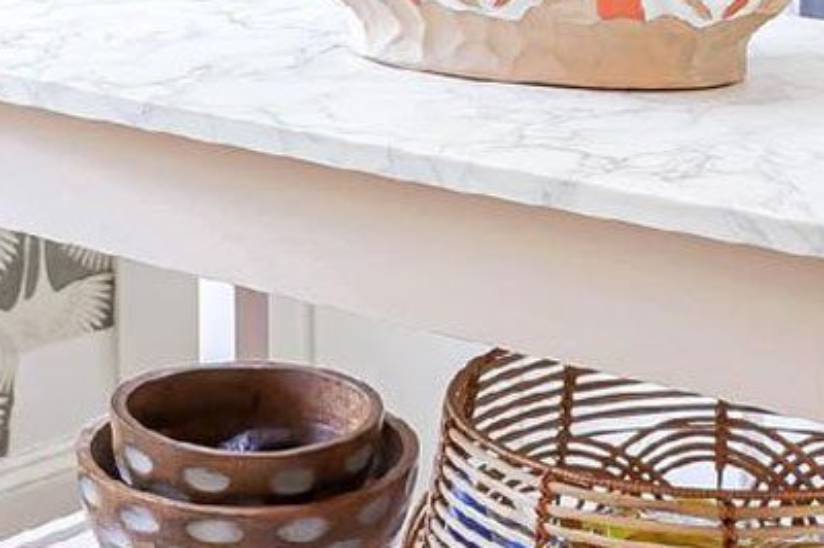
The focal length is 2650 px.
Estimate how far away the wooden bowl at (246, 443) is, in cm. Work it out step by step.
Endpoints: (109, 430), (388, 430)
Actual size ≈ 23.1 cm
Apparent size = 388 - 109 = 279 px
Distance = focal length * actual size / apparent size = 2650 * 23.1 / 279 = 219.4 cm
